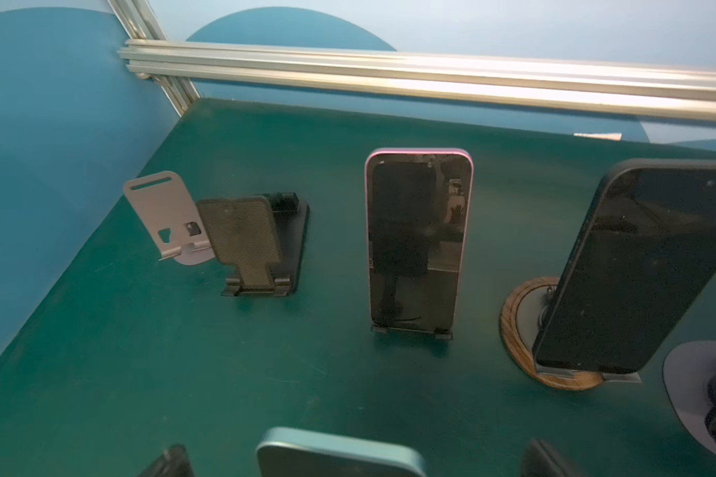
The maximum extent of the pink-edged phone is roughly 14.5cm.
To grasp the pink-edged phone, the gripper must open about 7.0cm.
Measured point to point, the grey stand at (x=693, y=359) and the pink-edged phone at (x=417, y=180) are 26.0cm apart.
